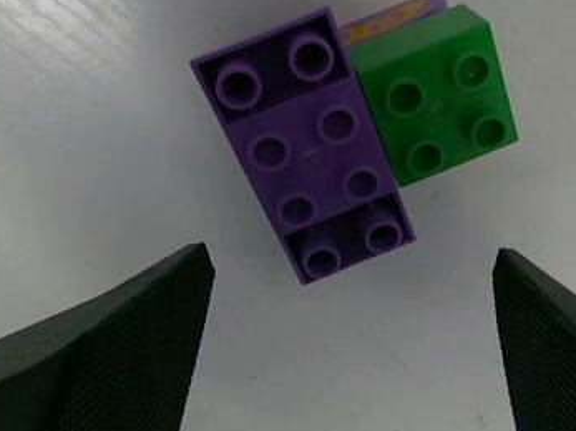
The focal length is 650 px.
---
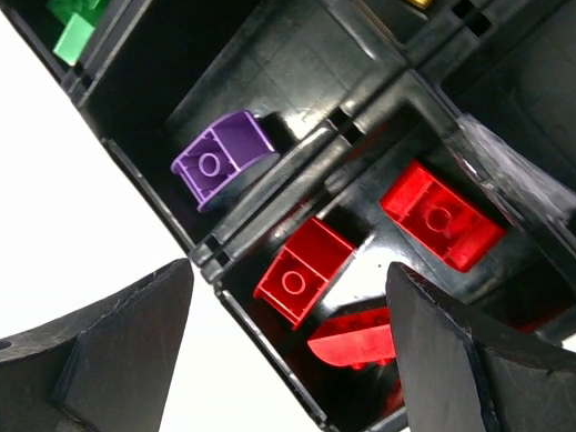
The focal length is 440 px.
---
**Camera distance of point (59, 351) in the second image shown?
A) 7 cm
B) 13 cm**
A) 7 cm

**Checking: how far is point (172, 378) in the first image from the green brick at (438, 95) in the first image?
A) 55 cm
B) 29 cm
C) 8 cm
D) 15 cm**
C) 8 cm

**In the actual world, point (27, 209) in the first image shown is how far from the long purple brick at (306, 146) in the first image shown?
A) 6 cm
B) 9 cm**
B) 9 cm

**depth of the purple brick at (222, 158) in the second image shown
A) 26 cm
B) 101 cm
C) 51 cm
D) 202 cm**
A) 26 cm

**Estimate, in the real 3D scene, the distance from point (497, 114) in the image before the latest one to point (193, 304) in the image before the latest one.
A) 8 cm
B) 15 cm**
A) 8 cm

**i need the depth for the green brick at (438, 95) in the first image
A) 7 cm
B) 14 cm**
B) 14 cm

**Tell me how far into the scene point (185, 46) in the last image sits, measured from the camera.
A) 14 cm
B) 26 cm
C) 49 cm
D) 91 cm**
B) 26 cm

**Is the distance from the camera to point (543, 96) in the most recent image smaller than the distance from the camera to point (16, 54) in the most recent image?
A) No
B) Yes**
B) Yes

